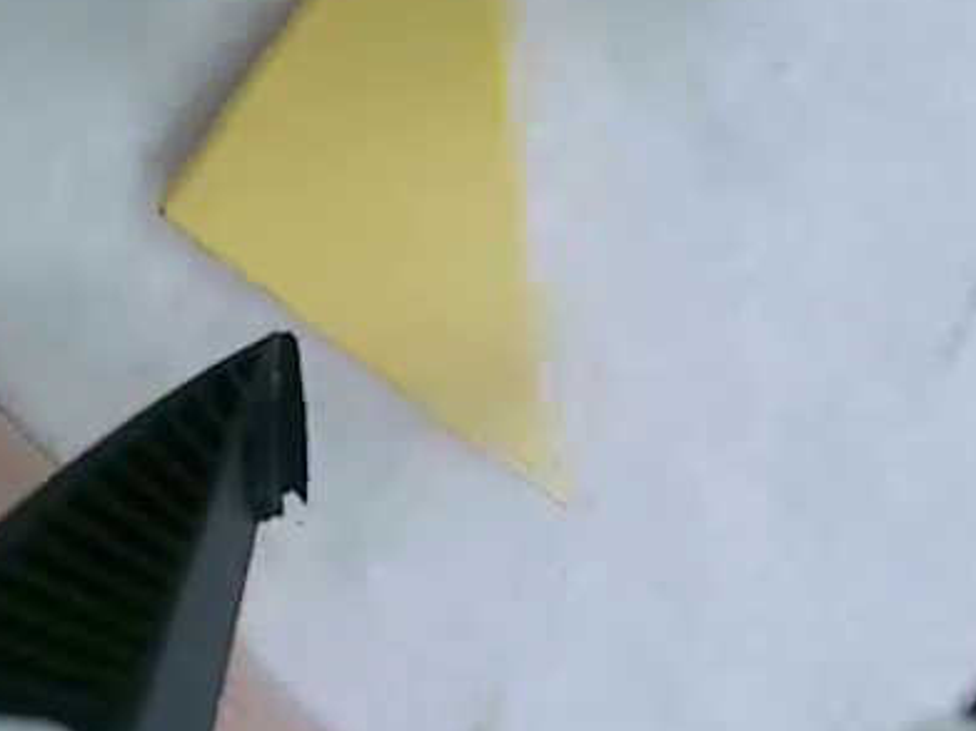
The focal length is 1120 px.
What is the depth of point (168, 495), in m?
0.103
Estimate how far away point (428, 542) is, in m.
0.179
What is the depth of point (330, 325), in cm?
16.8
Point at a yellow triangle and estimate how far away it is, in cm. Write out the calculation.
Location: (353, 178)
Opposite edges: (177, 177), (514, 139)
Size in pixels = √((514 − 177)² + (177 − 139)²) = 339 px
Real size ≈ 4.9 cm
Depth = focal length × real size ÷ size in pixels = 1120 × 4.9 ÷ 339 = 16.2 cm
